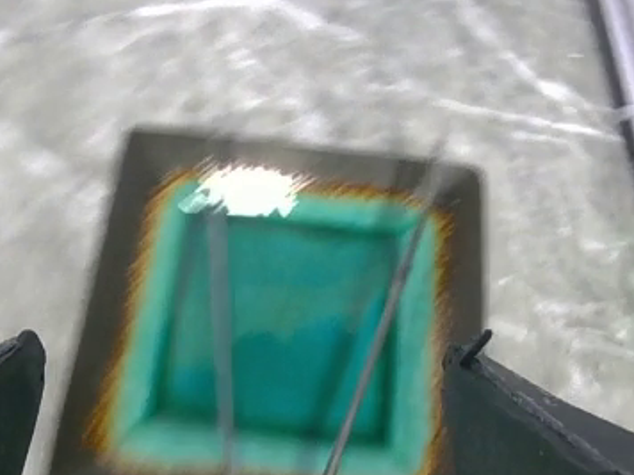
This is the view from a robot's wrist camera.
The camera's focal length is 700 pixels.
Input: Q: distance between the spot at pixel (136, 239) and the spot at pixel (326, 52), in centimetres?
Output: 18.4 centimetres
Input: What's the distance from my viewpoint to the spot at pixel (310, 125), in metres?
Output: 0.441 metres
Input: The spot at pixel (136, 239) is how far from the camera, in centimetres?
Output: 37.6 centimetres
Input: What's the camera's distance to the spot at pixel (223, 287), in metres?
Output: 0.378 metres
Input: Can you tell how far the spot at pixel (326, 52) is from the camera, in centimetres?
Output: 46.6 centimetres
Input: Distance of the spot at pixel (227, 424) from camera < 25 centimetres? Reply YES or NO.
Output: NO
